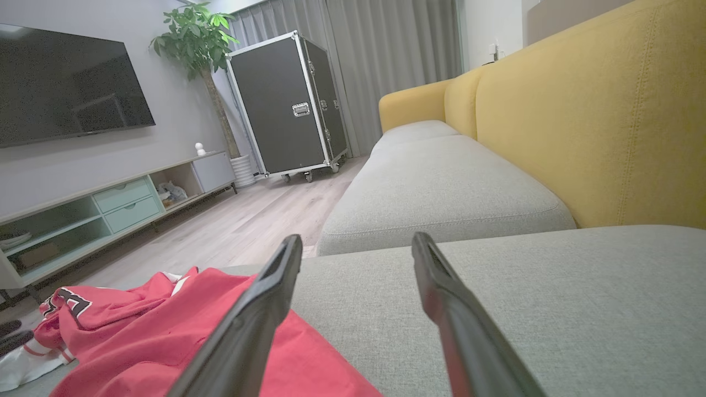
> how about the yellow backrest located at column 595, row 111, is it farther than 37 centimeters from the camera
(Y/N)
Y.
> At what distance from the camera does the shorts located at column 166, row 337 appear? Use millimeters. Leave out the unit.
248
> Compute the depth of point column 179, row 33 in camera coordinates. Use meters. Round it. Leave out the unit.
2.63
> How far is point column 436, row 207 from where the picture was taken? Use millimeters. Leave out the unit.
603
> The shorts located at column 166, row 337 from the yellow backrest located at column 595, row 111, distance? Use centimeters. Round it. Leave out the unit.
72
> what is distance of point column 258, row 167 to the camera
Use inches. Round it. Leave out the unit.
153
